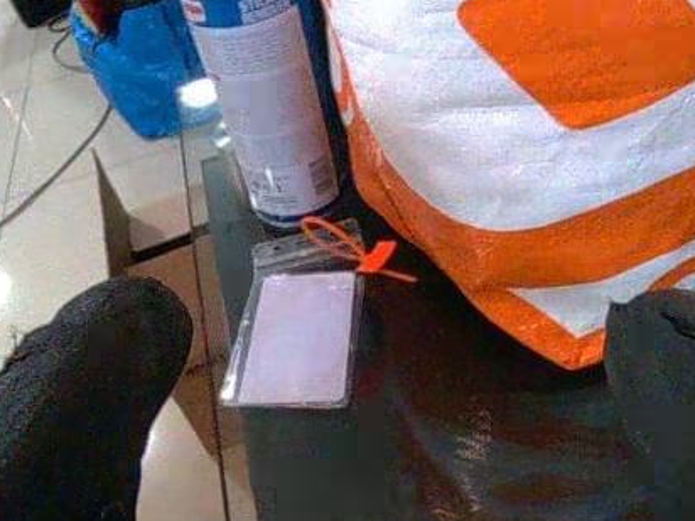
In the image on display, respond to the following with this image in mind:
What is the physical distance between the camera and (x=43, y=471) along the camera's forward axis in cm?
6.4

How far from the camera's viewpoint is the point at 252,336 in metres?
0.363

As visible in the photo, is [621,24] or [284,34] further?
[284,34]

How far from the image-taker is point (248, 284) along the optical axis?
398mm

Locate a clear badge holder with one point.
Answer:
(292,338)

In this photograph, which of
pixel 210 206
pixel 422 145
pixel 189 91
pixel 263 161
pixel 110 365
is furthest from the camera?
pixel 189 91

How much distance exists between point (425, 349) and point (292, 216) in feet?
0.411

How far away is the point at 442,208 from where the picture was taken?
0.278 m

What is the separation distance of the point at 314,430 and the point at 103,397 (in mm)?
257

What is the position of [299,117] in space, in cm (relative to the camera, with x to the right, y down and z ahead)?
(-2.5, -7.6, 37.1)

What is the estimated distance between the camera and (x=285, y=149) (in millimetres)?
383

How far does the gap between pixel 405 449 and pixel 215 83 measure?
21.1 cm

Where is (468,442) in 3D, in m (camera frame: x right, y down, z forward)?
(0.054, 0.082, 0.307)

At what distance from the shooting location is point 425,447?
1.014 feet

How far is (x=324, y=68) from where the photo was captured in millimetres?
366

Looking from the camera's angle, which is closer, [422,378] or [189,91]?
[422,378]

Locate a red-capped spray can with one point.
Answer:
(255, 53)

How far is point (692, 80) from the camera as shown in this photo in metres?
0.220

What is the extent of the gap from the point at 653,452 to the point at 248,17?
0.291m
